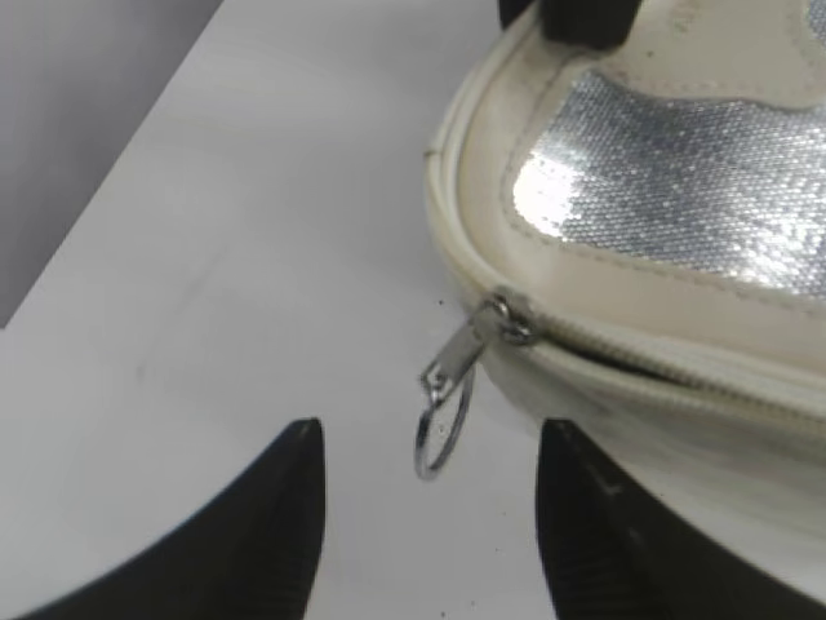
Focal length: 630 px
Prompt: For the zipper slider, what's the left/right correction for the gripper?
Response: Lining my fingers up with the zipper slider takes a sideways move of 13 mm right.

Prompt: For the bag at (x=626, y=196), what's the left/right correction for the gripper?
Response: Lining my fingers up with the bag takes a sideways move of 39 mm right.

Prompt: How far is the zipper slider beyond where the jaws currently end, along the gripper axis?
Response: Projected onto the approach axis, the distance from the fingertips to the zipper slider comes to 7 mm.

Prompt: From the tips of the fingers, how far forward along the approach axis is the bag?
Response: Counting only the direction the gripper points, the bag is ahead of the jaw tips by 24 mm.

